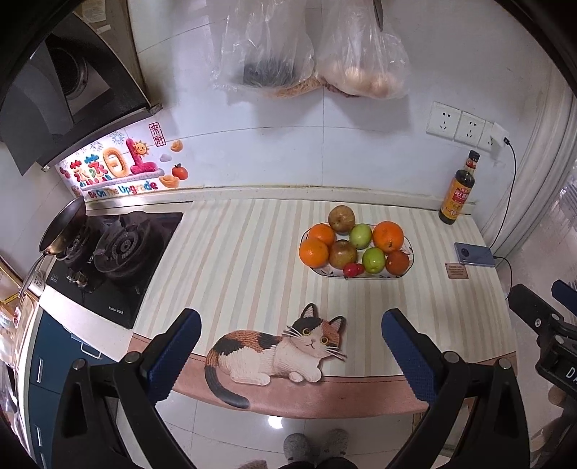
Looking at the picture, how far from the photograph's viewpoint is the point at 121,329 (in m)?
0.415

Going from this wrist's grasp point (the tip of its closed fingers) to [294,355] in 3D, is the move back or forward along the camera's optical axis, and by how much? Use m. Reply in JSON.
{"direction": "forward", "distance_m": 0.256}

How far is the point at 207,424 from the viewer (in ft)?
2.697

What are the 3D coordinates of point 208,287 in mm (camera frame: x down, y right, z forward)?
(99, -191, 488)

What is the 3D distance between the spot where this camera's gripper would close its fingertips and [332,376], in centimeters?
31.5

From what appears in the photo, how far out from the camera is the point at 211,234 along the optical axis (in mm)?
589

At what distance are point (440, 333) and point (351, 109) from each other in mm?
538

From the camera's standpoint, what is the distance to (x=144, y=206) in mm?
709

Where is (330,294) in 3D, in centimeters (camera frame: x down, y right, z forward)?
(10.6, 8.5, 46.0)

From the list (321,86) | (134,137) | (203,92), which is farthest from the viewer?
(134,137)

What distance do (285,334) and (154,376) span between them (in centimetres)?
37.6

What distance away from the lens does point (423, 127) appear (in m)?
0.418

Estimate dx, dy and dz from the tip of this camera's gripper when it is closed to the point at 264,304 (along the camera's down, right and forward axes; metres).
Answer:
(0.090, -0.054, 0.326)

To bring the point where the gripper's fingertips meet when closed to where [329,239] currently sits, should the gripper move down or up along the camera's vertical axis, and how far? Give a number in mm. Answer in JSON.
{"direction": "up", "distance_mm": 47}

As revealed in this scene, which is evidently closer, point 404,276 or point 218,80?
point 218,80

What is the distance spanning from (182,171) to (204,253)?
285mm

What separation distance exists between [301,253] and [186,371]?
350 mm

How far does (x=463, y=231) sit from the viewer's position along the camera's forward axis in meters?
0.542

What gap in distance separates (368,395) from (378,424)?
2.768 feet

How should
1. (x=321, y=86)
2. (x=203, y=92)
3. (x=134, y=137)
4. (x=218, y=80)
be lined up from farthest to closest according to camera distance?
(x=134, y=137) > (x=203, y=92) > (x=321, y=86) > (x=218, y=80)

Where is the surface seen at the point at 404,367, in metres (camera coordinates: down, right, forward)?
(0.056, 0.053, 0.081)

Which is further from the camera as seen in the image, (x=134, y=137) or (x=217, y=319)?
(x=134, y=137)

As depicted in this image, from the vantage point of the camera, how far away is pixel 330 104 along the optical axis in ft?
1.386

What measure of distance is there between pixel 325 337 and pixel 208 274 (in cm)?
30.9

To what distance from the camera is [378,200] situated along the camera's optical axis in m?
0.615

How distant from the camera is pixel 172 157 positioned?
1.870 feet

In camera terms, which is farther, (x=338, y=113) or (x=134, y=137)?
(x=134, y=137)
